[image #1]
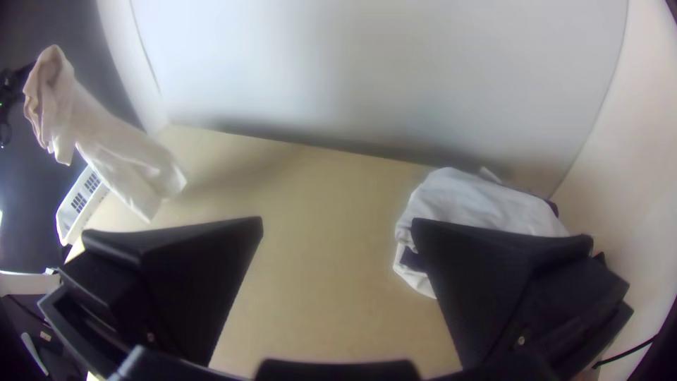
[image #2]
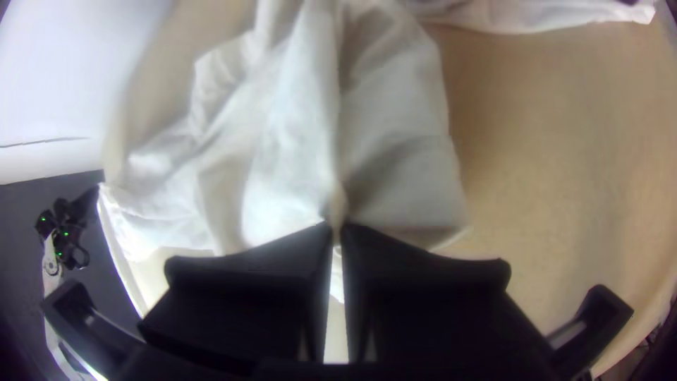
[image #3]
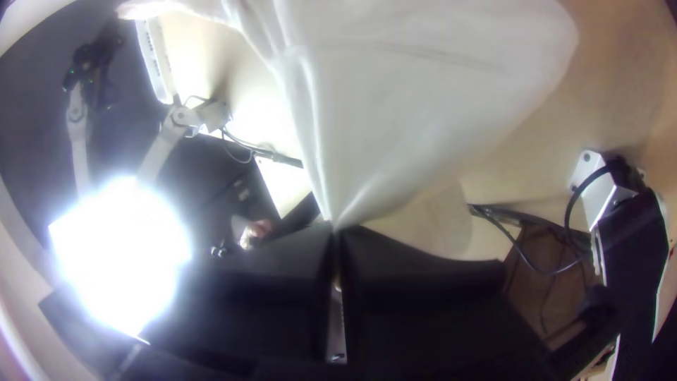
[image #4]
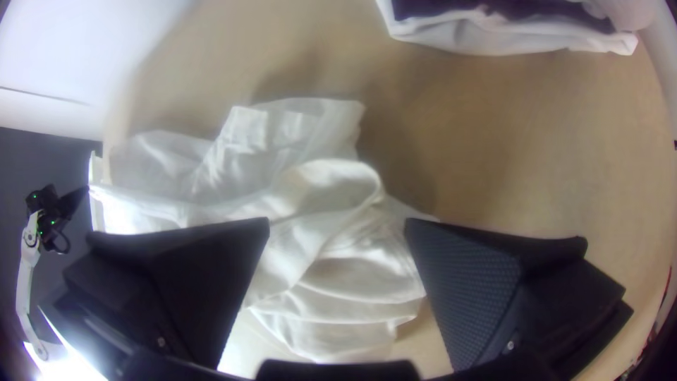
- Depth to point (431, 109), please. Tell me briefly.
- I'd say 16.8cm.
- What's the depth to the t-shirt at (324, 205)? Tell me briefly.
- Approximately 14.3cm.
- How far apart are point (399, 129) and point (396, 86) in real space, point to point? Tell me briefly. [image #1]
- roughly 14.5cm
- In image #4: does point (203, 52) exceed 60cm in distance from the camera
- No
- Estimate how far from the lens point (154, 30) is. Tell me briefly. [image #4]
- 41.9cm or so.
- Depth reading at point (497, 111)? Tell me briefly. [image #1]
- Somewhere near 55.4cm.
